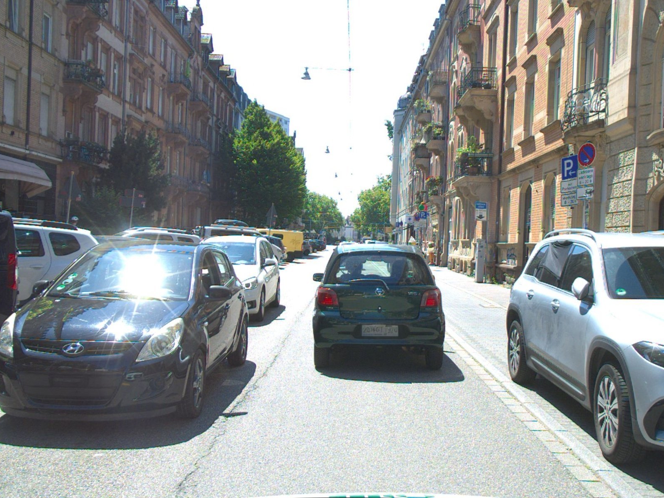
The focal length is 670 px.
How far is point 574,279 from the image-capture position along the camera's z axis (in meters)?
5.89

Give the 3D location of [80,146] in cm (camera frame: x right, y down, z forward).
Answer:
(-1193, -465, 3208)

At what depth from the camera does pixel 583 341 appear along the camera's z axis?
5.56 m

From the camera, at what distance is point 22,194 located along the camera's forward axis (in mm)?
28732

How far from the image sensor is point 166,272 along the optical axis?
8802 millimetres

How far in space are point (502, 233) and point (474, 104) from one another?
18.2 ft

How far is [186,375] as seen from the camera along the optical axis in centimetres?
588

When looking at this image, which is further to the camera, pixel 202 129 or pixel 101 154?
pixel 202 129

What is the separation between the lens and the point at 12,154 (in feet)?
90.7

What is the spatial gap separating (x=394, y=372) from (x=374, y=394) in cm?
102

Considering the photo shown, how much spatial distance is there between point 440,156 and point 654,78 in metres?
33.3

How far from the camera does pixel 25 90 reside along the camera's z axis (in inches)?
1127

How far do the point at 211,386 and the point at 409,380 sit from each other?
2353mm

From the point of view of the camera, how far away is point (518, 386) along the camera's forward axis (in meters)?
7.19

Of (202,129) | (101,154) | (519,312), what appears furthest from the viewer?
(202,129)

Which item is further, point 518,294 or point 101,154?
point 101,154

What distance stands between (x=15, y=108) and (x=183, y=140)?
77.2ft

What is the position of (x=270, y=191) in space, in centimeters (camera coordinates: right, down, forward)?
(-577, -520, 6321)

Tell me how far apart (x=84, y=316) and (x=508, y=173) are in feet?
71.9

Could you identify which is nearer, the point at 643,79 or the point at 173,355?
the point at 173,355

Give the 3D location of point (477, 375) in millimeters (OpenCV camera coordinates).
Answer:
(1710, 1418, 7848)

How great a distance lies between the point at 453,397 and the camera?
683cm

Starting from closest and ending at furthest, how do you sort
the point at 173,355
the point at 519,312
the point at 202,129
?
the point at 173,355 → the point at 519,312 → the point at 202,129
